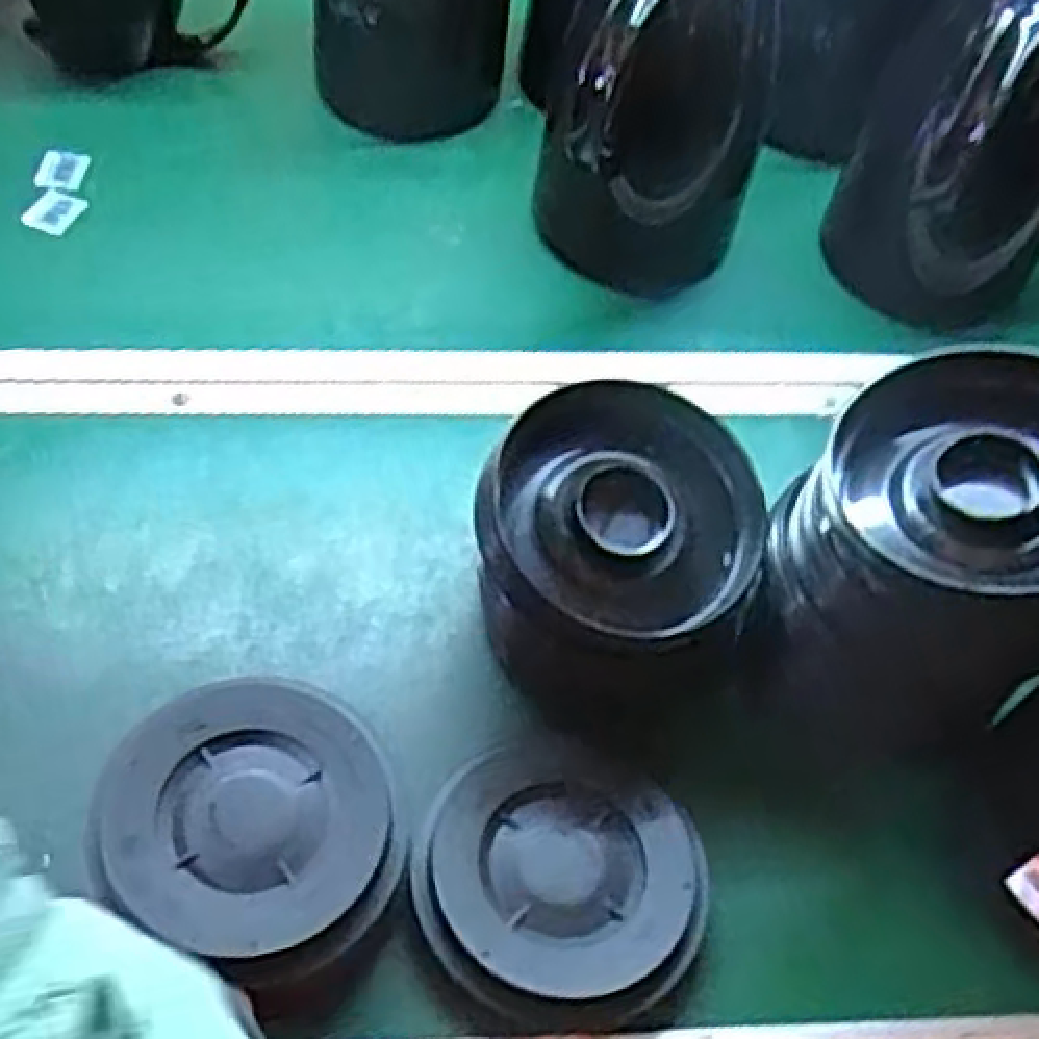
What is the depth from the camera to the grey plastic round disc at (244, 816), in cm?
47.4
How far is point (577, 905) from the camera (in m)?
0.497
